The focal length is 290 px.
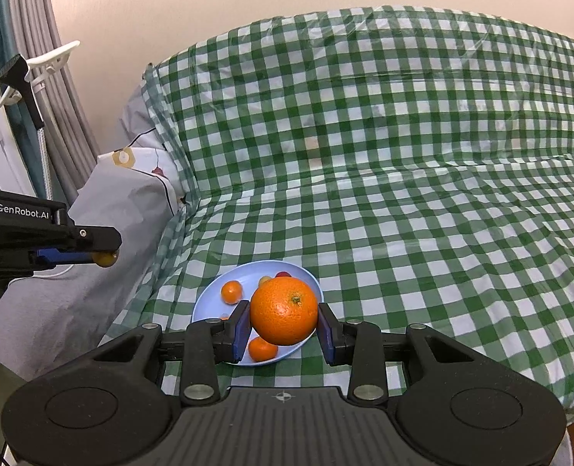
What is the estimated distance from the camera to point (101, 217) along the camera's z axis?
472mm

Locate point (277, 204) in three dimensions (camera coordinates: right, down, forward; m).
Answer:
(-0.021, -0.064, 0.657)

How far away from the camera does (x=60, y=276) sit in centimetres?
34.8

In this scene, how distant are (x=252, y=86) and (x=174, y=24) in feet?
1.334

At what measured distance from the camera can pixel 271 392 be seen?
0.189 ft

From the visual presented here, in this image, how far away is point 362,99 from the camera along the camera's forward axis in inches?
25.16

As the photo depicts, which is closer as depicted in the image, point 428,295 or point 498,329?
point 498,329

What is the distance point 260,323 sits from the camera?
12.3 centimetres

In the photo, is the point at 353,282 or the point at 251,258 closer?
the point at 353,282

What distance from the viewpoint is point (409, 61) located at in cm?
58.0

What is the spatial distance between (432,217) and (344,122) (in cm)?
32.3

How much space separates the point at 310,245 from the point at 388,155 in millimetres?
355

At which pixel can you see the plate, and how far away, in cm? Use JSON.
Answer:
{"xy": [210, 296], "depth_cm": 44.5}

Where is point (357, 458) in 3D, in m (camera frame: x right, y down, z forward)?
(0.012, 0.039, 0.037)

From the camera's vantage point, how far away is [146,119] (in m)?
0.676

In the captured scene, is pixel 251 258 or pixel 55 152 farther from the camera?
pixel 55 152

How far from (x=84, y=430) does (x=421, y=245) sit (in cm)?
51.0

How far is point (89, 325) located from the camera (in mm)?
367
